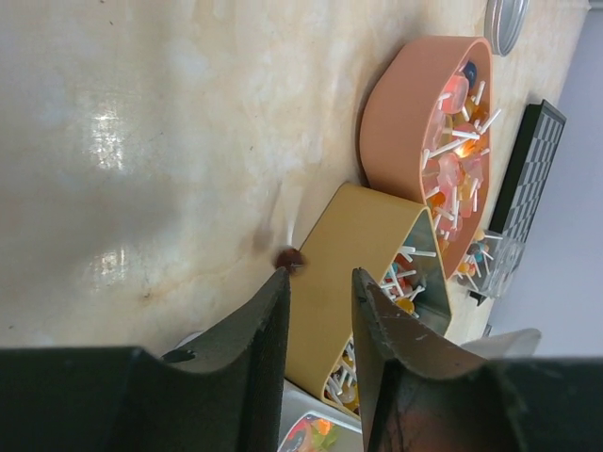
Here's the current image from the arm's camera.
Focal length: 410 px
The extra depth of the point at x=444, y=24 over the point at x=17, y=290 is 15.8 centimeters.
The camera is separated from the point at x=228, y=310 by 19.5 centimeters.
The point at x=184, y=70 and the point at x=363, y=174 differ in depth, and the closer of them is the point at x=184, y=70.
